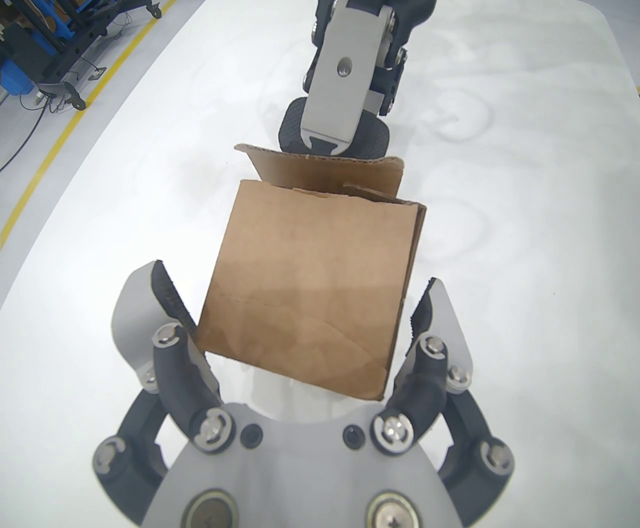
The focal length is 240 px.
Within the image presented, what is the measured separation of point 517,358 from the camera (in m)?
0.152

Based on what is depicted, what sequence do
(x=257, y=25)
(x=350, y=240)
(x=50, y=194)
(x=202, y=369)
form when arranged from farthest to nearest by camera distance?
(x=50, y=194) → (x=257, y=25) → (x=350, y=240) → (x=202, y=369)

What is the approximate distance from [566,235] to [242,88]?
34.1 centimetres

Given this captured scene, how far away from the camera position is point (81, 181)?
9.94 inches

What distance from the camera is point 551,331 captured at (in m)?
0.154

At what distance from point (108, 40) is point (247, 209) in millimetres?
2826

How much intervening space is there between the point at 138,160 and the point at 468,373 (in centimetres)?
33.0

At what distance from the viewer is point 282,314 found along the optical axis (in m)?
0.097

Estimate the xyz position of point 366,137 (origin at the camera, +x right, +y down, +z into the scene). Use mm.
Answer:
(30, -65, 118)

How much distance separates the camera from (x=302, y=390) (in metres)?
0.163

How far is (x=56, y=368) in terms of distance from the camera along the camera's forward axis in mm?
188

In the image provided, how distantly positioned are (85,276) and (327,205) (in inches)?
9.49

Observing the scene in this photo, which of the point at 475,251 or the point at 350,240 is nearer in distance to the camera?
the point at 350,240

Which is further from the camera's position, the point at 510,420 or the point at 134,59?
the point at 134,59

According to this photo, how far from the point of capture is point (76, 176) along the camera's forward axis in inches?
10.09

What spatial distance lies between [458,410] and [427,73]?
31.0cm

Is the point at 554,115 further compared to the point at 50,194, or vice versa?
the point at 50,194

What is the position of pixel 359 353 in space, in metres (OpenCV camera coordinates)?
(0.020, 0.032, 0.090)

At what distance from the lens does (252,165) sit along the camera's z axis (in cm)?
22.8

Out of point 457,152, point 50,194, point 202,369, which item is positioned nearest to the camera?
point 202,369

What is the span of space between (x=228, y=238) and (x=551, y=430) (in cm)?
22.7

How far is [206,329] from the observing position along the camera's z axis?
98 millimetres

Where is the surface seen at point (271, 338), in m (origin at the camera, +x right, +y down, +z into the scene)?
(-0.014, 0.028, 0.093)
